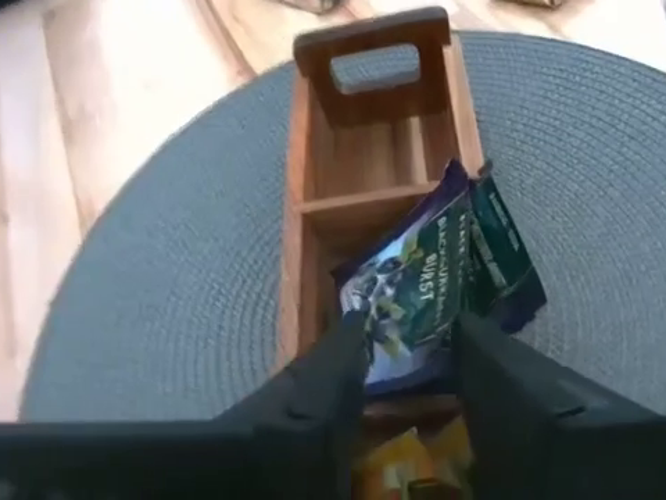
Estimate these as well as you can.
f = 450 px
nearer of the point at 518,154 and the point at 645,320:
the point at 645,320
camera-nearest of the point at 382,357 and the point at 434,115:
the point at 382,357
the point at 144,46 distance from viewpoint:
36 cm
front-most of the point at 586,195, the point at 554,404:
the point at 554,404
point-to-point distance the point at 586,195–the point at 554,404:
17 cm
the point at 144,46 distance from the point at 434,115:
25 cm
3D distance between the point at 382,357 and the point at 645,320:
11 cm
